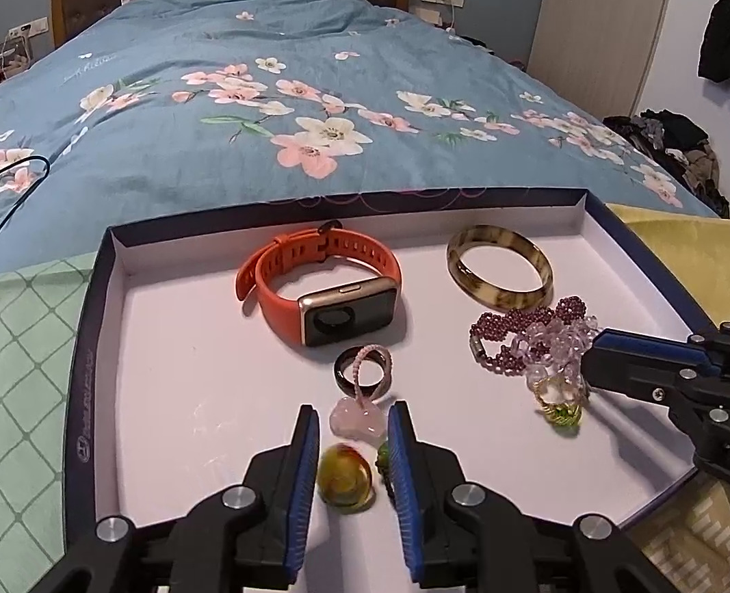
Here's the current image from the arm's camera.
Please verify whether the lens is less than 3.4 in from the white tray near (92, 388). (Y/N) N
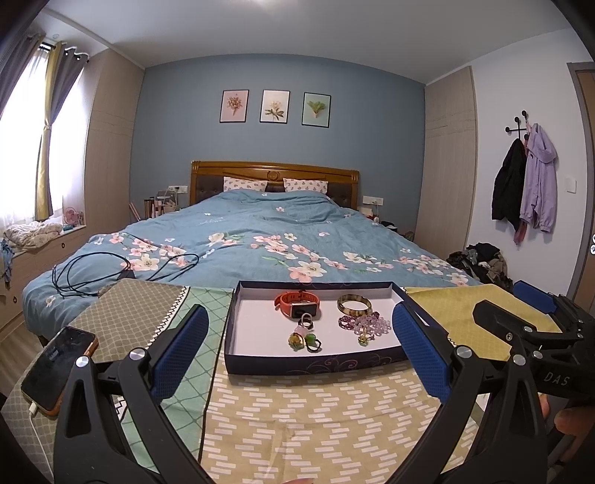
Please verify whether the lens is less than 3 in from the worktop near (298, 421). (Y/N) N
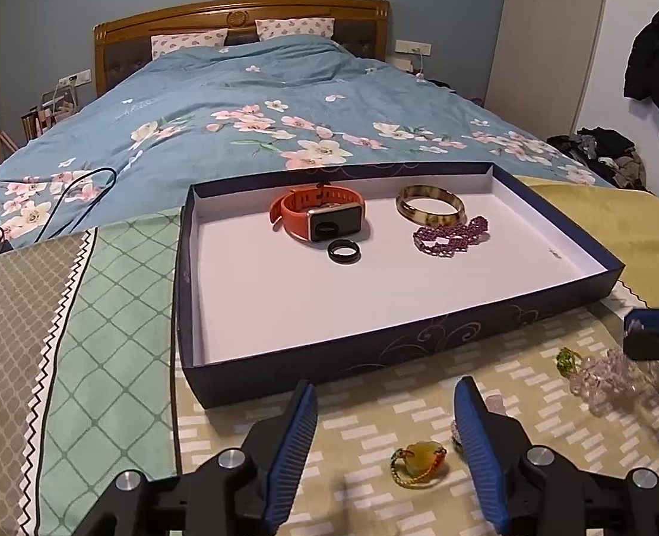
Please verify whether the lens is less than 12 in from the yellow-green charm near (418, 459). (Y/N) Y
